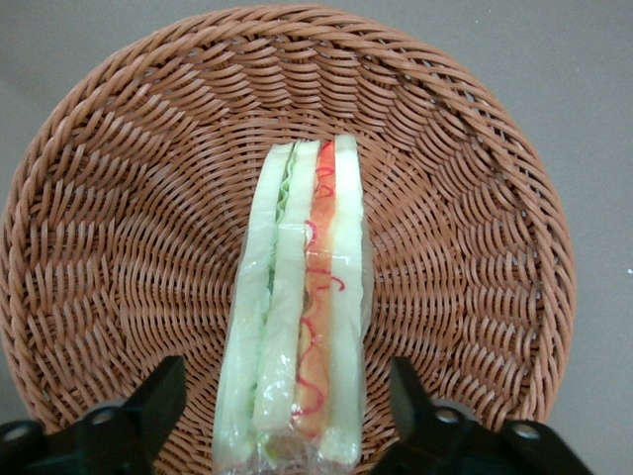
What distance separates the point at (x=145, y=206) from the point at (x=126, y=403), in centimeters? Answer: 14.4 cm.
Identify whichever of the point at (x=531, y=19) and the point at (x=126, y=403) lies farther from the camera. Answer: The point at (x=531, y=19).
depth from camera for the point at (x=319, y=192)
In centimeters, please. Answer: 16.7 cm.
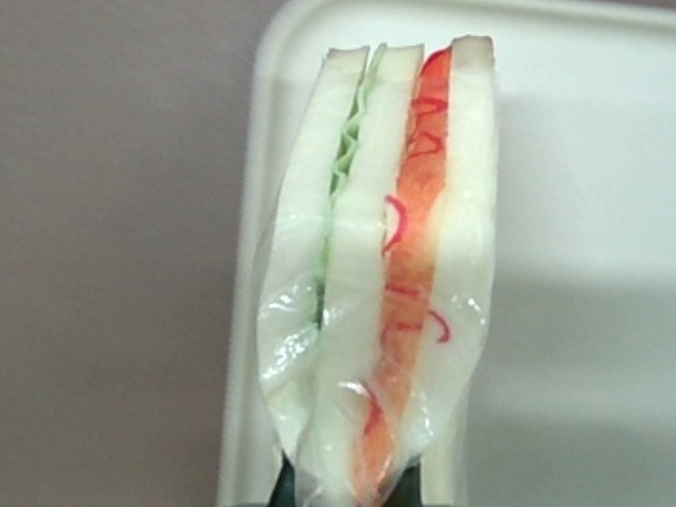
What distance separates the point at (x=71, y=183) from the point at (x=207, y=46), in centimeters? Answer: 6.8 cm.
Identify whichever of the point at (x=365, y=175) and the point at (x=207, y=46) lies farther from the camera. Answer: The point at (x=207, y=46).
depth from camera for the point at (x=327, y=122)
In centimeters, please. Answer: 17.5 cm.
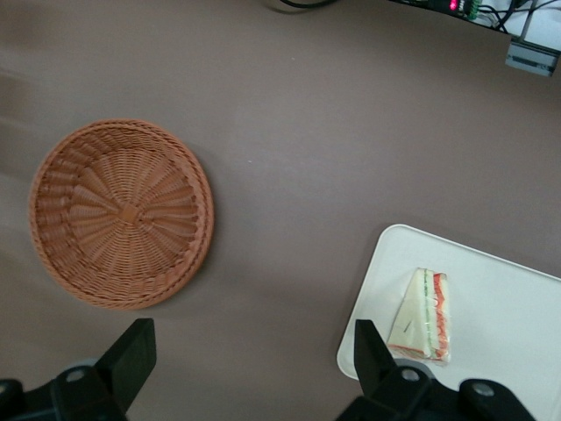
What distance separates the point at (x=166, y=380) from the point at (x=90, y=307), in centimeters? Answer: 17.9 cm.
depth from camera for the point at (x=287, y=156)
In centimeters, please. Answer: 55.8 cm.
